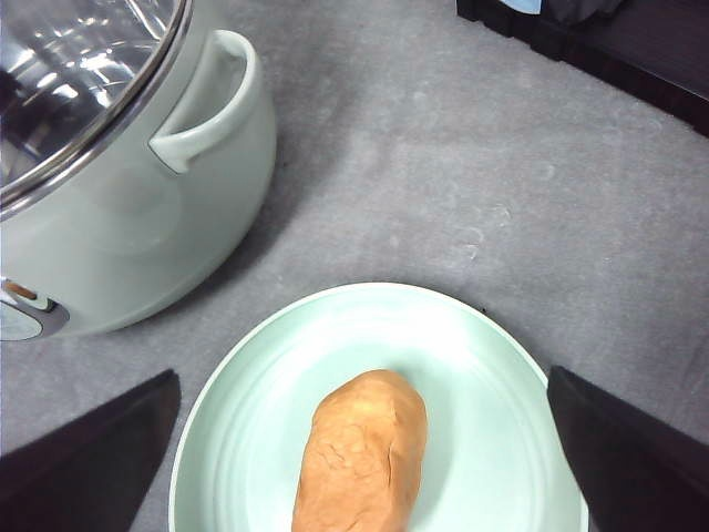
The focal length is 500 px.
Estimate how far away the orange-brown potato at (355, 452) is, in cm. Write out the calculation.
True size ≈ 5.4 cm
Opposite edges: (305, 445), (421, 462)
Size in pixels = √((421 − 305)² + (462 − 445)²) = 117 px
Depth = focal length × true size / size in pixels = 500 × 5.4 / 117 = 23.1 cm
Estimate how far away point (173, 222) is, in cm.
26.3
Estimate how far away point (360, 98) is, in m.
0.379
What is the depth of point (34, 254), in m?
0.230
